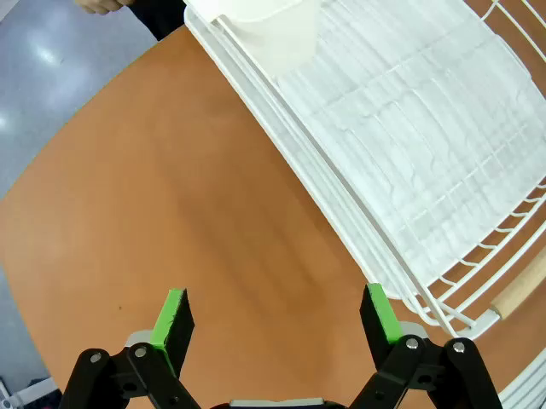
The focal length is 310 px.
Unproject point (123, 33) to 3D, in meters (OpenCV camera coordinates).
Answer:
(-0.646, -0.759, 1.077)

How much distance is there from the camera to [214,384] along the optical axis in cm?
29.6

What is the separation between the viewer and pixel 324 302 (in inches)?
11.47

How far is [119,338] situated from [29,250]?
0.193 meters

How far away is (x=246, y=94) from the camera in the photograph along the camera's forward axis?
30.6cm

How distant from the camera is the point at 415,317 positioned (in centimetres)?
27.7

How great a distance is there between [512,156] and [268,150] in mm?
280

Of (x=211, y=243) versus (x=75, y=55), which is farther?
(x=75, y=55)

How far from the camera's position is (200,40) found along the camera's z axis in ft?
1.052

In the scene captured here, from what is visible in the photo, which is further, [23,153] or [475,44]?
[23,153]

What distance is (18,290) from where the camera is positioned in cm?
34.0

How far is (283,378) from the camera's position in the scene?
0.288 metres

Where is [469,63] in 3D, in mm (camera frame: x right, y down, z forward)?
(236, -175, 289)

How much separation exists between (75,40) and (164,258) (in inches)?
57.25

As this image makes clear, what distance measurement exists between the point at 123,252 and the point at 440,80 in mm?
410

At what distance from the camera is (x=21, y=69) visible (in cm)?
116.0

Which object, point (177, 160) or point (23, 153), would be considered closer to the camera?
point (177, 160)

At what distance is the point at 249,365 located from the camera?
0.294 m

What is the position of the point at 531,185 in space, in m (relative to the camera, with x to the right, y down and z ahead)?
(0.299, -0.027, 0.266)

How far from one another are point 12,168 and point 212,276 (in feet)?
4.792

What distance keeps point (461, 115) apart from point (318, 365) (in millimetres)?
307
